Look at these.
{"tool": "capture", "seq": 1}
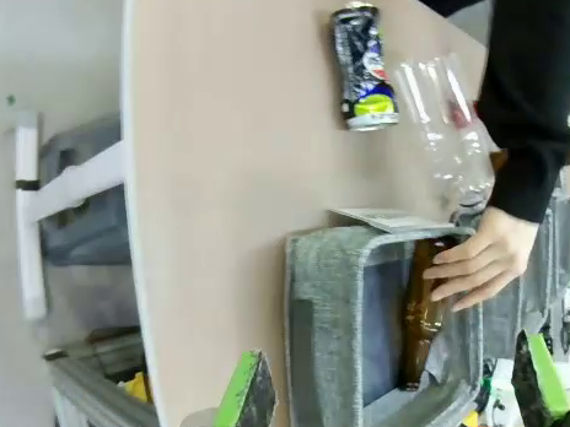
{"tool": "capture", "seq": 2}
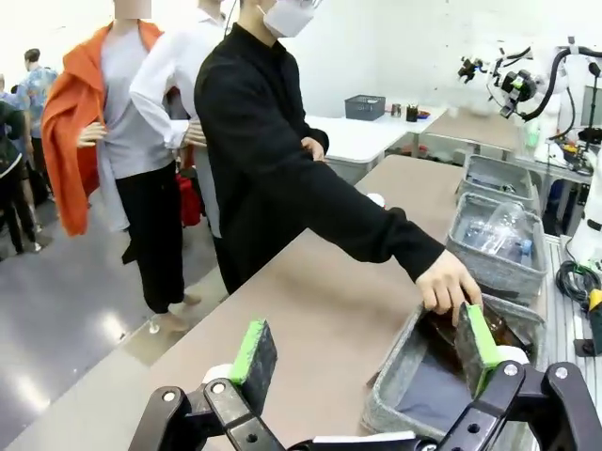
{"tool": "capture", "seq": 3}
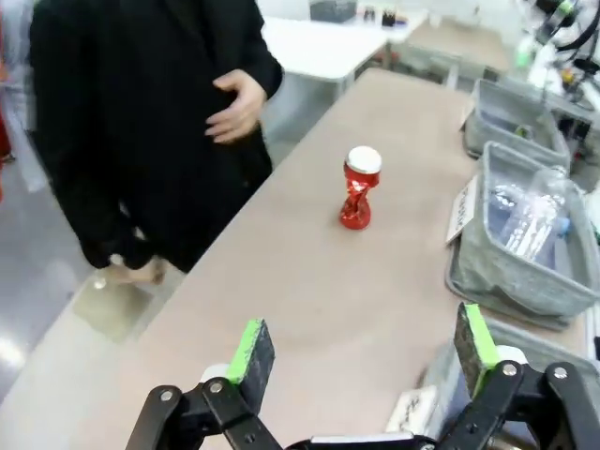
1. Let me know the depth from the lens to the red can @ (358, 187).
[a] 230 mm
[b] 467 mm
[b]
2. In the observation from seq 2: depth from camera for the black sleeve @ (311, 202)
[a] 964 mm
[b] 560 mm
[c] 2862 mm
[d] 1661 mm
[b]
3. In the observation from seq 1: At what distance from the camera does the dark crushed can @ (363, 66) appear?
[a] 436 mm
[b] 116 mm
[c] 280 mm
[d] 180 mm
[a]
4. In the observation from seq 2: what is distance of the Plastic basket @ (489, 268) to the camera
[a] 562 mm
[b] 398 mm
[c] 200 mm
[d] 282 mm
[a]
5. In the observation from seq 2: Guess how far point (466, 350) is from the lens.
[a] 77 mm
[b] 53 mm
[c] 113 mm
[c]
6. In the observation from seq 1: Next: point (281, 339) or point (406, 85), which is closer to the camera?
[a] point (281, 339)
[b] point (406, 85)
[a]
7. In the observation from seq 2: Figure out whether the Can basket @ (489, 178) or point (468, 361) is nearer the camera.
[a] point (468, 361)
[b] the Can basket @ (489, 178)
[a]
